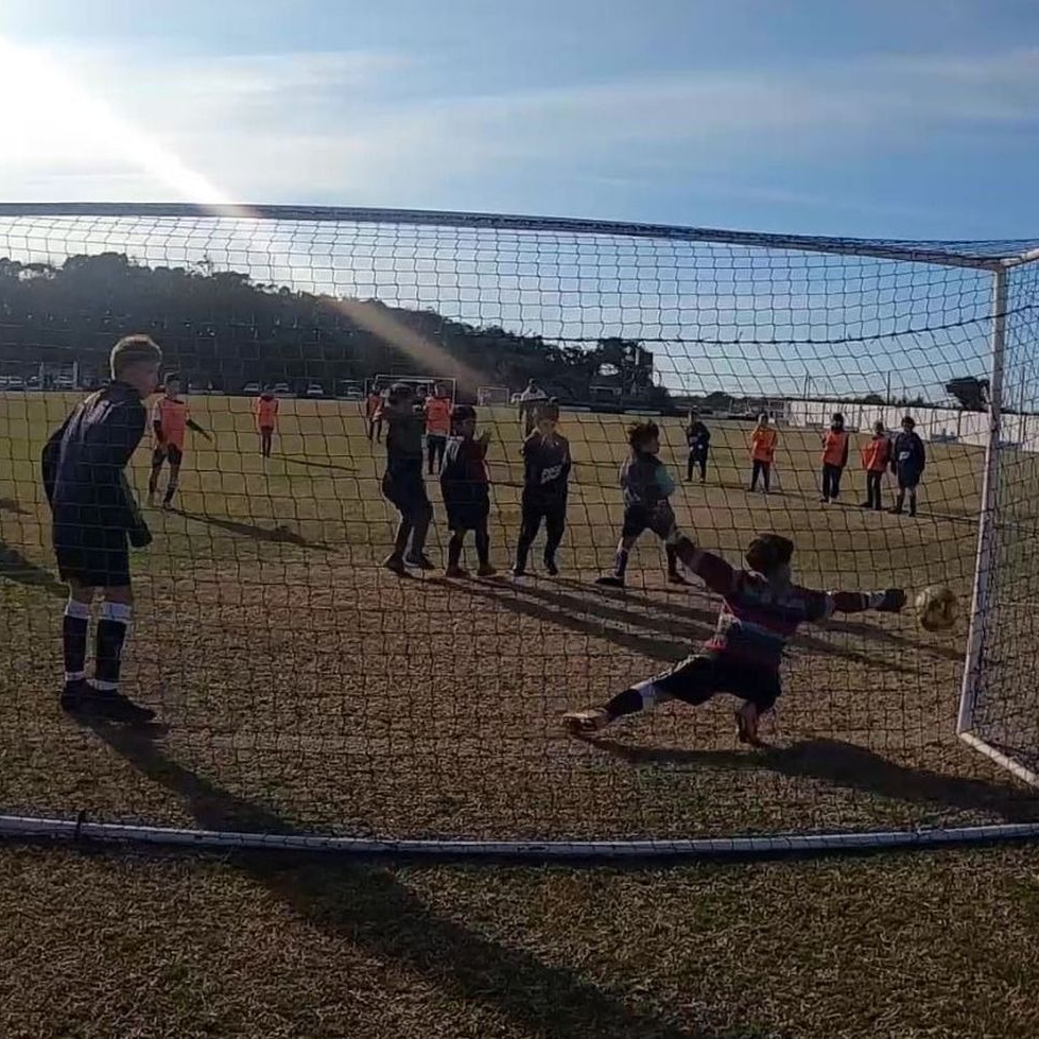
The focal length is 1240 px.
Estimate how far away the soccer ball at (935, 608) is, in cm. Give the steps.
Edges: (935, 584), (935, 632)
True size ≈ 24.5 cm
Size in pixels = 632 − 584 = 48 px
Depth = focal length × true size ÷ size in pixels = 1240 × 24.5 ÷ 48 = 632.9 cm
